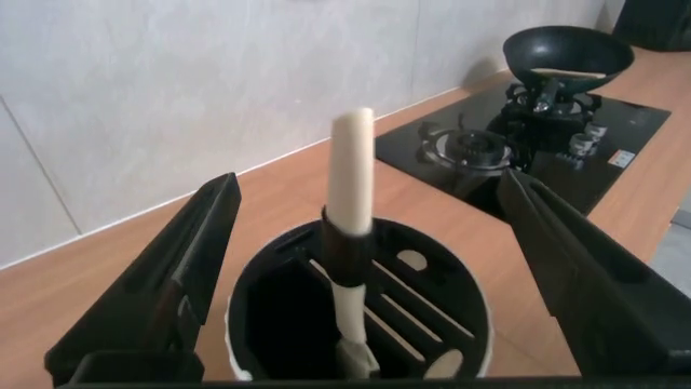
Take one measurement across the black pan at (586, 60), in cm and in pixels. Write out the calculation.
Physical size ≈ 27.2 cm
Endpoints: (506, 60), (632, 60)
Size in the image = 632 - 506 = 126 px
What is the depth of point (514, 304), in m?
0.423
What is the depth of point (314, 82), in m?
0.684
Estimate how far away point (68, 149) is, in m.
0.484
